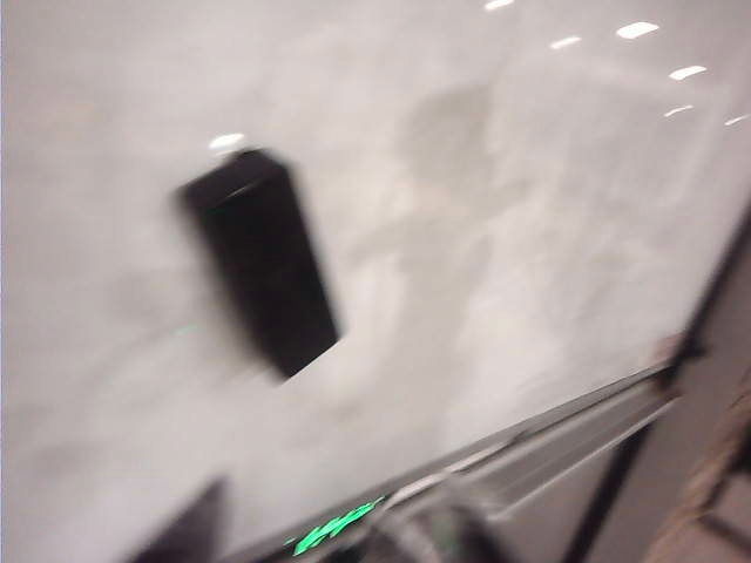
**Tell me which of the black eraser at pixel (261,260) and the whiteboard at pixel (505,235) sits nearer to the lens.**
black eraser

